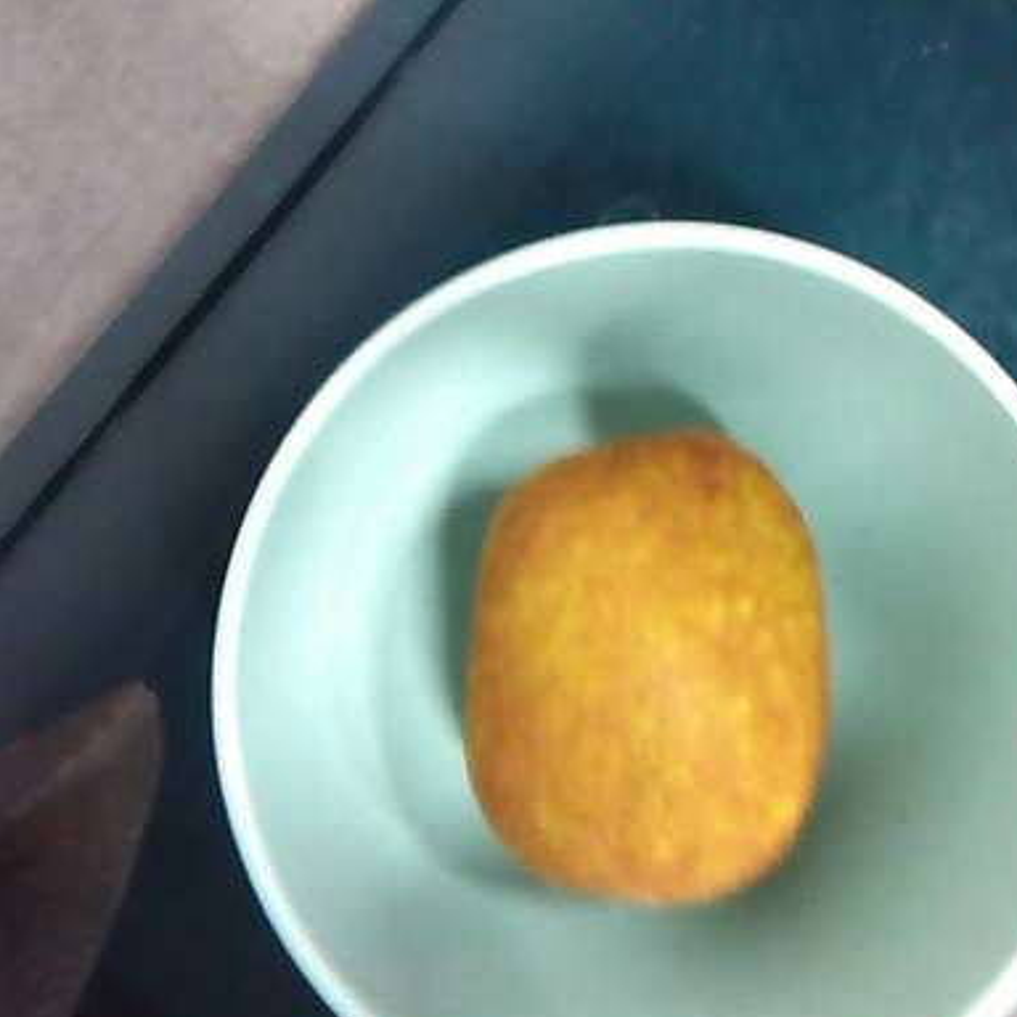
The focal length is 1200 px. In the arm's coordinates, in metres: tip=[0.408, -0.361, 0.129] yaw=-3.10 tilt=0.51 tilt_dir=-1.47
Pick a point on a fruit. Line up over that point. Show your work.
Fruit: at (650, 671)
Spot straight below the gripper: (627, 682)
Error right in the picture ≈ 0.003 m
Error up in the picture ≈ 0.001 m
Picture right, in the arm's axes = (cos(yaw), sin(yaw)) = (cos(-3.10), sin(-3.10)) = (-0.999, -0.042)
Picture up, in the arm's axes = (-sin(yaw), cos(yaw)) = (0.042, -0.999)
Move = error right × picture right + error up × picture up = 0.003 × (-0.999, -0.042) + 0.001 × (0.042, -0.999) = (-0.003, -0.001) m
Goal = tip + move = (0.408, -0.361) + (-0.003, -0.001) = (0.405, -0.362) m
Length of the move = √((-0.003)² + (-0.001)²) = 0.003 m
Already lined up (within 0.02 m)? 0.003 < 0.02, so yes
